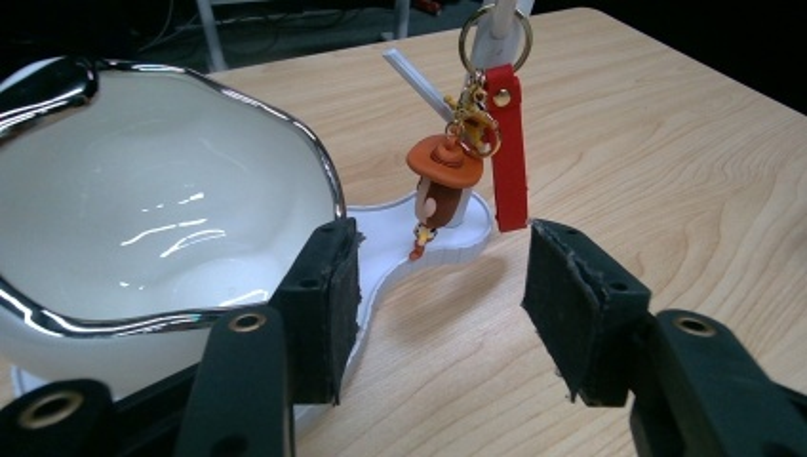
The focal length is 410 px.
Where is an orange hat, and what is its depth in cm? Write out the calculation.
Position in the image: (438, 158)
Endpoints: (415, 144), (480, 177)
Size in pixels = √((480 - 415)² + (177 - 144)²) = 73 px
Actual size ≈ 3.6 cm
Depth = focal length · actual size / size in pixels = 410 · 3.6 / 73 = 20.2 cm
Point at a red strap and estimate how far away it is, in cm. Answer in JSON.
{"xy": [503, 86], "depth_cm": 17.9}
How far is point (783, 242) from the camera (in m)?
0.30
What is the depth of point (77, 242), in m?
0.17
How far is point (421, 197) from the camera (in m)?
0.20
